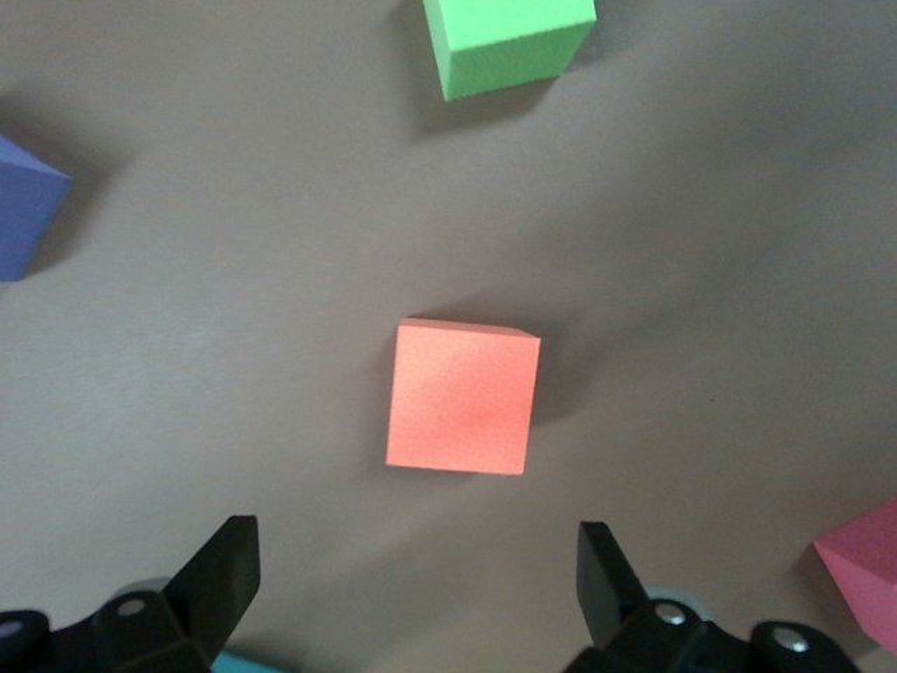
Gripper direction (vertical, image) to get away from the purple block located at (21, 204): down.
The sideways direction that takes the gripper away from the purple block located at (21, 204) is right.
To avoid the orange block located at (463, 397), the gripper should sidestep left.
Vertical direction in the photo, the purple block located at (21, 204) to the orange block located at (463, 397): down.
